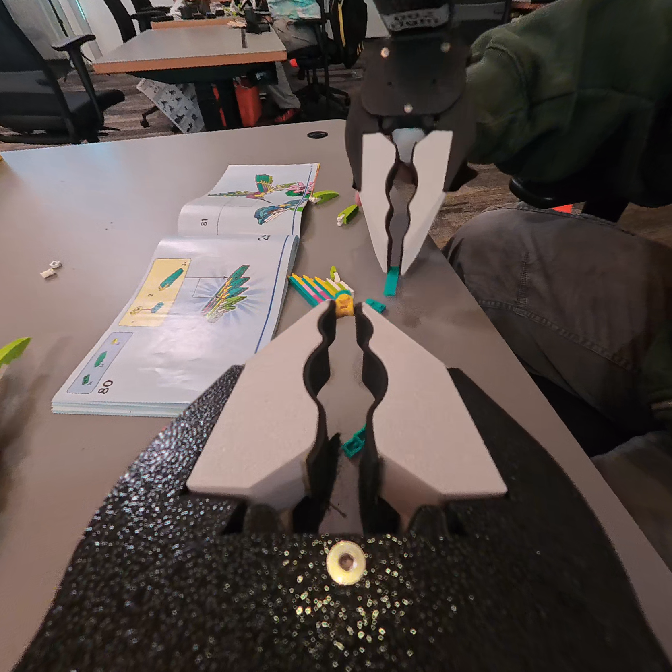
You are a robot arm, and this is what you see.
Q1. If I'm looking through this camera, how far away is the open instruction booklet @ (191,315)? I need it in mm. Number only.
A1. 256

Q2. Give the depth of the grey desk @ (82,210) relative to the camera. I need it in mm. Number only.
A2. 391

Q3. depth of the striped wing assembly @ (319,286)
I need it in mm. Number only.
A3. 265

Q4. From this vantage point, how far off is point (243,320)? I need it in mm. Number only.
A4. 249

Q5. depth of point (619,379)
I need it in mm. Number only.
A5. 380

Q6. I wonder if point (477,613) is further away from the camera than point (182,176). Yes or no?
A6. no

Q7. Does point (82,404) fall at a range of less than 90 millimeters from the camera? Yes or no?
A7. no

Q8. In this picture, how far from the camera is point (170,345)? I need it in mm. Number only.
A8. 236

